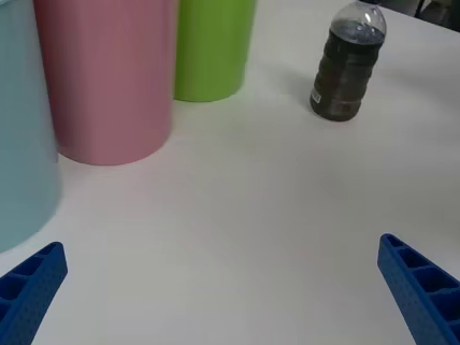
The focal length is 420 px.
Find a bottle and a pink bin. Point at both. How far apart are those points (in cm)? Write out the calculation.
Bottle: pixel (354, 41), depth ≈ 47.6 cm
Pink bin: pixel (106, 11), depth ≈ 32.9 cm
Offset across the image ≈ 23.8 cm
Depth offset = 47.6 - 32.9 = 14.7 cm
Straight-line distance = sqrt(offset across the image^2 + depth offset^2) = sqrt(23.8^2 + 14.7^2) = 28.0 cm
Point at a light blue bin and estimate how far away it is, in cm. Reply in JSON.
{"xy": [13, 158], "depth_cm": 30.4}
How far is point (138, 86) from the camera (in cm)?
39.0
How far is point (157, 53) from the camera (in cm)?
38.6
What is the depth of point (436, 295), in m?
0.124
